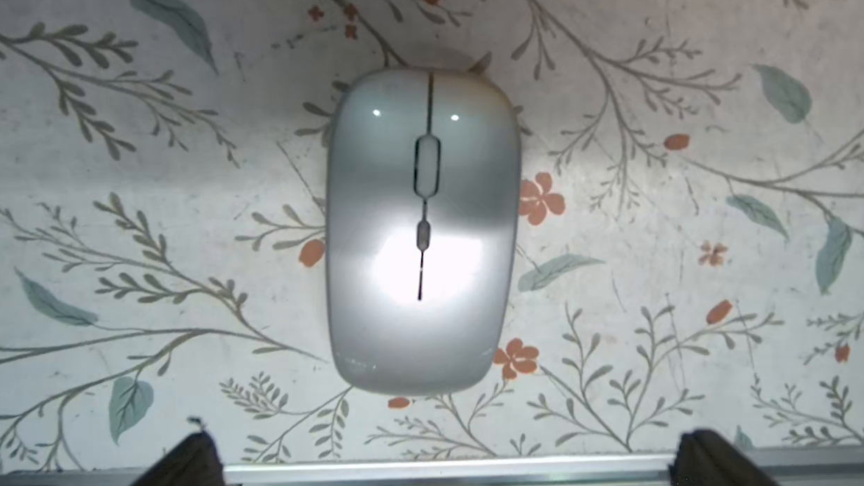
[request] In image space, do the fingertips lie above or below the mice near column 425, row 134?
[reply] Below.
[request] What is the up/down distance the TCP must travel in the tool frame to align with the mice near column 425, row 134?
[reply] Up by 44 mm.
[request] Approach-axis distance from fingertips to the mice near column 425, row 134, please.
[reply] 55 mm.
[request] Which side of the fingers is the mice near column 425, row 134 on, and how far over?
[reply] Left by 5 mm.
